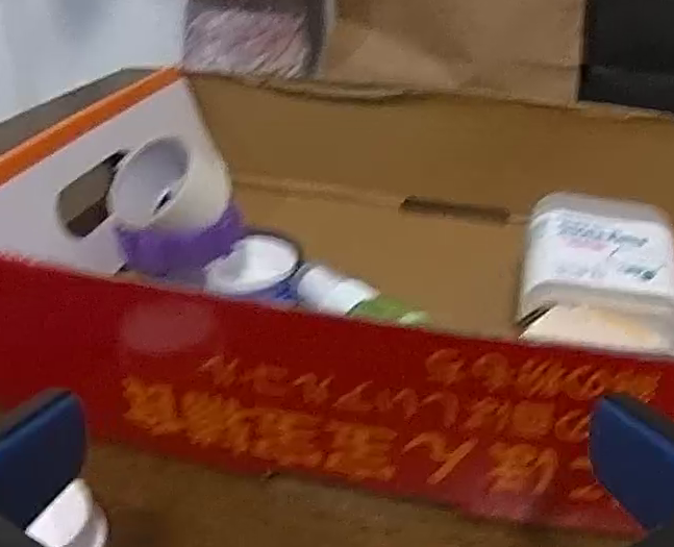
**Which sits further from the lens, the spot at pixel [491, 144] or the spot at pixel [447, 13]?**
the spot at pixel [447, 13]

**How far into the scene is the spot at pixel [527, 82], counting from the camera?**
roughly 0.561 m

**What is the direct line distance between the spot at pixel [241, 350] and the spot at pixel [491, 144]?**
roughly 0.241 m

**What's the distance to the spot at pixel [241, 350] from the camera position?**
roughly 0.217 m

